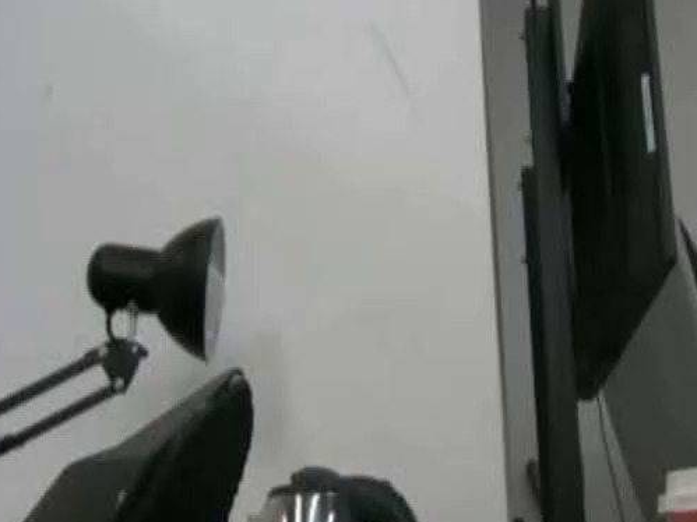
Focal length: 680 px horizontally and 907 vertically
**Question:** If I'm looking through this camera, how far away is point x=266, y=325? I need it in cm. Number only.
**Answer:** 94.6

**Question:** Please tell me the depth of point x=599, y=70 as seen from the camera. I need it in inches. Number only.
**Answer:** 38.8

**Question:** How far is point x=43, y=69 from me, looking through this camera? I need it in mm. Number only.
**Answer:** 1100

